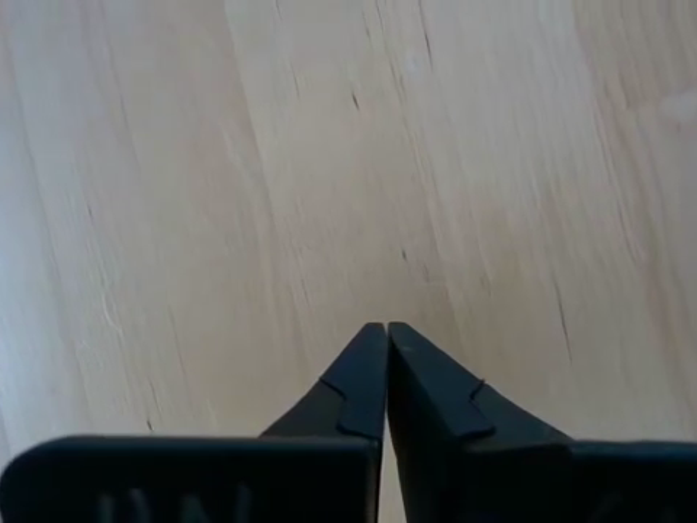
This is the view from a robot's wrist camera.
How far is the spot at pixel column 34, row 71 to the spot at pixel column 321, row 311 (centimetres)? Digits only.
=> 14.2
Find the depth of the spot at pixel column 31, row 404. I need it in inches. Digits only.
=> 7.2
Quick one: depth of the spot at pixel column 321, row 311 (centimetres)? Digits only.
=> 14.1
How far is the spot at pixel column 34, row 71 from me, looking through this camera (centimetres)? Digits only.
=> 17.2
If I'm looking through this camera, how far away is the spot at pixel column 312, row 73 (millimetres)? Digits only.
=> 138
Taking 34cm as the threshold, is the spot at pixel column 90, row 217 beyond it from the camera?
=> No.
